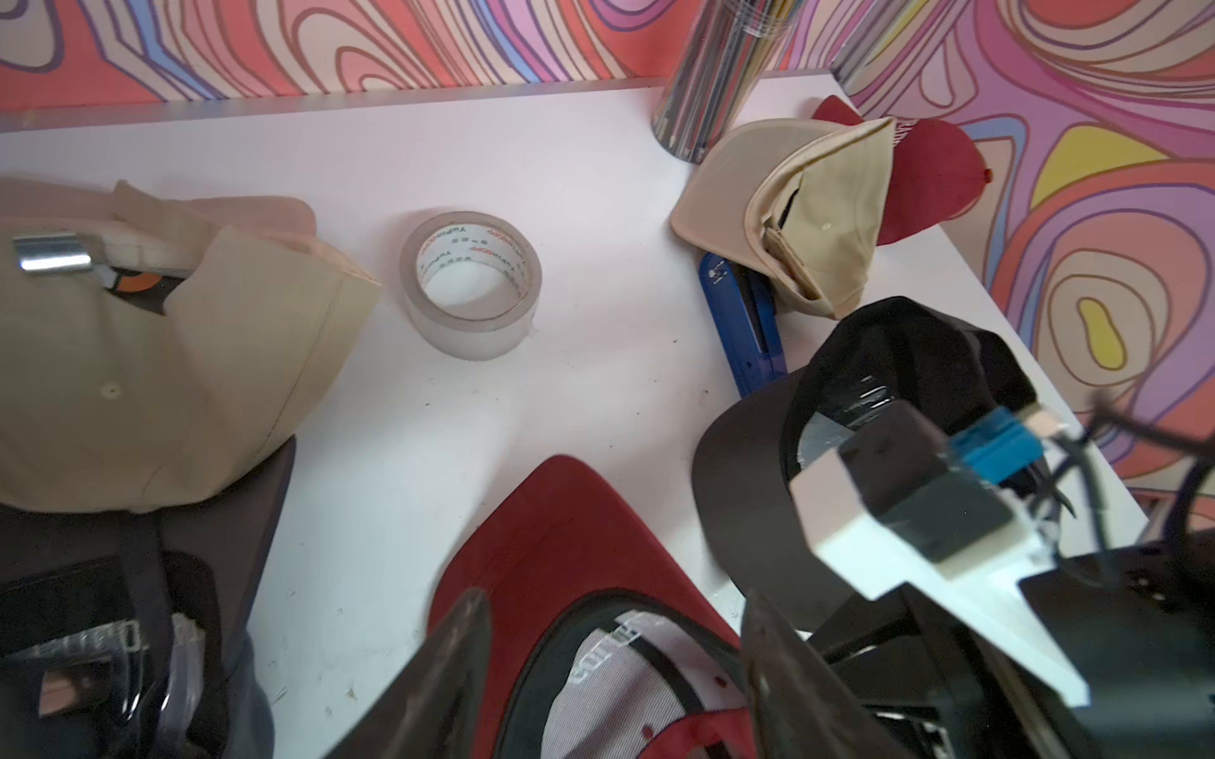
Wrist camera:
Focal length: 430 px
Moving from the tape roll to the tan cap at pixel <782, 201>, does the horizontal pixel coordinate increase? Return JSON.
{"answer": "yes"}

To set a cup at the far left of the pair in the image, next to which object should it go, the tan cap at pixel <782, 201> or the tape roll? Return JSON.
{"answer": "the tape roll"}

Reading the picture as a north-up map, is the tape roll further north than the tan cap at pixel <782, 201>? Return JSON.
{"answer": "no"}

